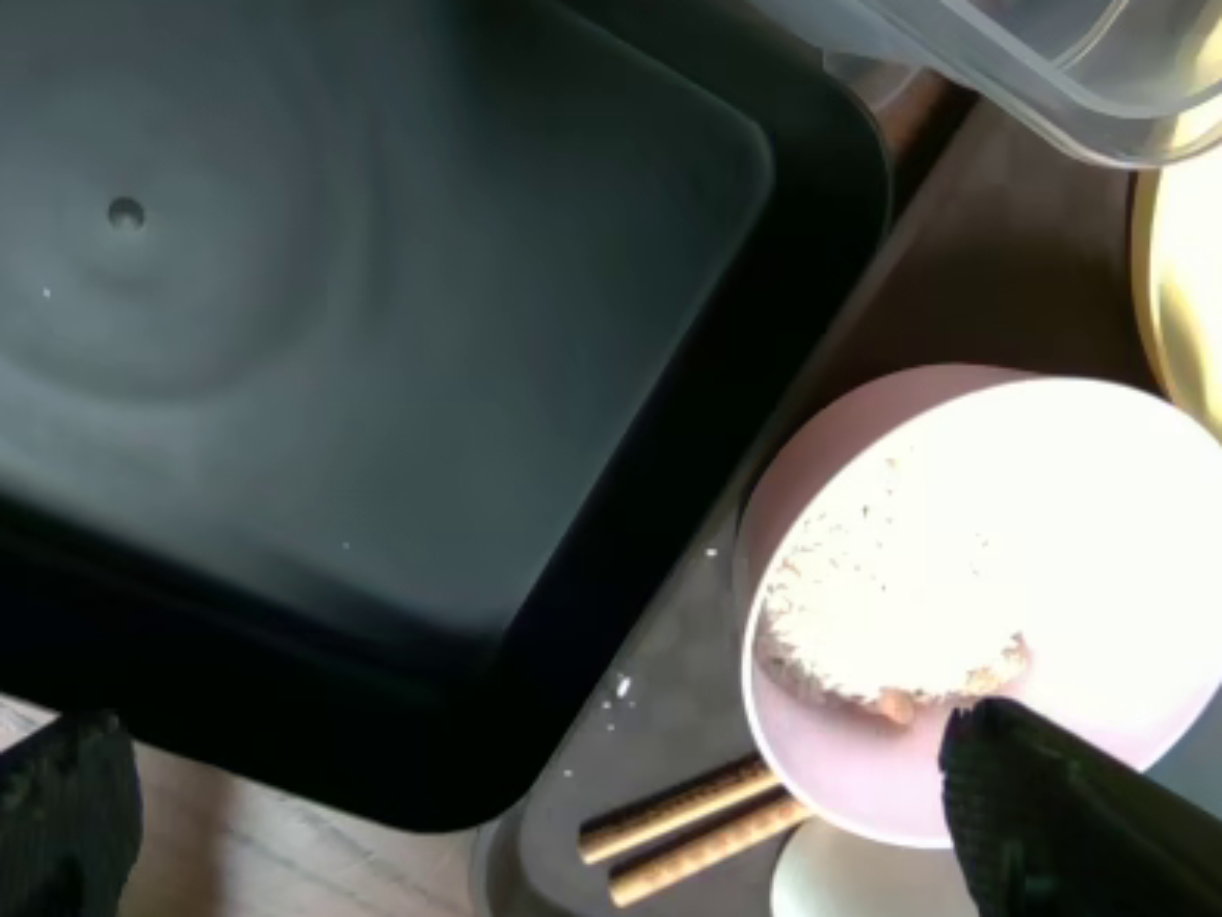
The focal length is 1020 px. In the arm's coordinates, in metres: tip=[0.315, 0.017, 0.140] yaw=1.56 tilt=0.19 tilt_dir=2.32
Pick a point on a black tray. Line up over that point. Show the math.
Black tray: pixel (204, 238)
Spot straight below the gripper: (445, 336)
Error right in the image ≈ -0.052 m
Error up in the image ≈ 0.023 m
Image right, in the arm's axes = (cos(yaw), sin(yaw)) = (cos(1.56), sin(1.56)) = (0.011, 1.000)
Image up, in the arm's axes = (-sin(yaw), cos(yaw)) = (-1.000, 0.011)
Move = error right × image right + error up × image up = -0.052 × (0.011, 1.000) + 0.023 × (-1.000, 0.011) = (-0.024, -0.052) m
Goal = tip + move = (0.315, 0.017) + (-0.024, -0.052) = (0.291, -0.035) m
Distance to move = √((-0.024)² + (-0.052)²) = 0.057 m
Lined up to begin with (within 0.02 m)? 0.057 ≥ 0.02, so no
